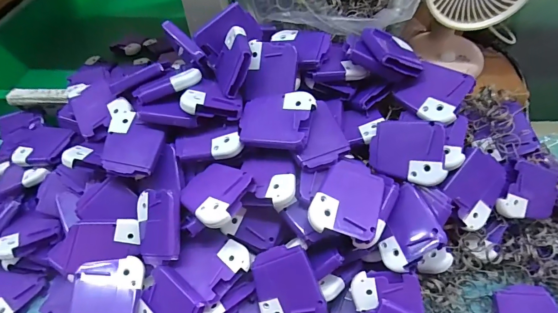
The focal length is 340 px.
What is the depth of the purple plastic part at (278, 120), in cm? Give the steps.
Edge pixels: (239, 120), (309, 120)
Physical size ≈ 6.0 cm
Size in the image = 309 - 239 = 70 px
Distance from the camera = focal length * physical size / size in the image = 340 * 6.0 / 70 = 29.1 cm
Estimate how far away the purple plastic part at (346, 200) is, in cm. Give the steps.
Edge pixels: (355, 160), (339, 233)
Physical size ≈ 5.9 cm
Size in the image = sqrt((355 - 339)^2 + (233 - 160)^2) = 75 px
Distance from the camera = focal length * physical size / size in the image = 340 * 5.9 / 75 = 26.7 cm
